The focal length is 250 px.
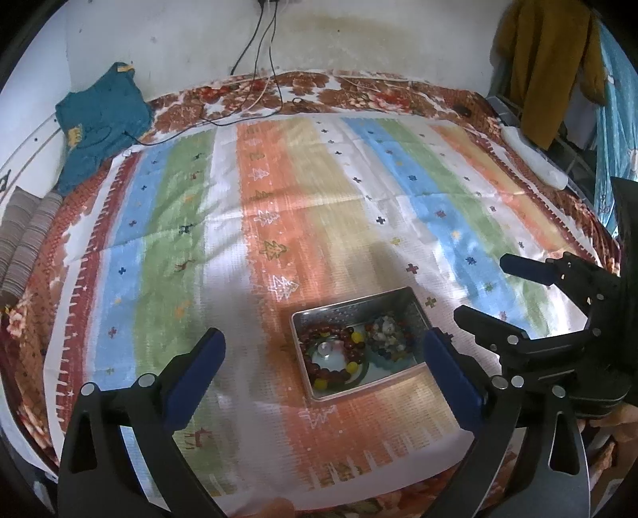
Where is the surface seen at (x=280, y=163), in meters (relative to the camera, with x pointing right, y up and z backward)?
(-0.093, 0.212, -0.488)

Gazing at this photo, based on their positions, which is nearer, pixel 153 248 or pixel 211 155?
pixel 153 248

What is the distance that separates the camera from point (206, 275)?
313mm

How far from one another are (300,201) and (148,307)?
0.303 meters

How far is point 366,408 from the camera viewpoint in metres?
0.230

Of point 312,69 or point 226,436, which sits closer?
point 226,436

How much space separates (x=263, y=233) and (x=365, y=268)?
16.5 centimetres

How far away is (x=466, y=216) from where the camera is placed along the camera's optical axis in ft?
1.466

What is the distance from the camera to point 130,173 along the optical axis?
17.87 inches

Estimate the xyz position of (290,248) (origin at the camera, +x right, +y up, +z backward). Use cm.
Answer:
(-4.9, 2.1, -36.2)

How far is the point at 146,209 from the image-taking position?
15.17 inches

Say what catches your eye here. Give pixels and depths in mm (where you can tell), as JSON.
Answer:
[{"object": "striped cloth", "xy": [359, 167], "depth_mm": 500}, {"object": "small metal tray", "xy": [415, 309], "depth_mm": 257}, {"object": "mixed bead bracelet", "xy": [389, 343]}, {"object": "teal garment", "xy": [100, 123]}, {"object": "red bead bracelet", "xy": [316, 369]}]

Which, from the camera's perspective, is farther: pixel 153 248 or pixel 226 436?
pixel 153 248

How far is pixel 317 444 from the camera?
7.93 inches

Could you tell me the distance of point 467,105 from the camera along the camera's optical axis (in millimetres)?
831

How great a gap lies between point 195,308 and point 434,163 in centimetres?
62.6

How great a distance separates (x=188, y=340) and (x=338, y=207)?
316mm

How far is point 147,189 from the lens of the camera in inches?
16.53
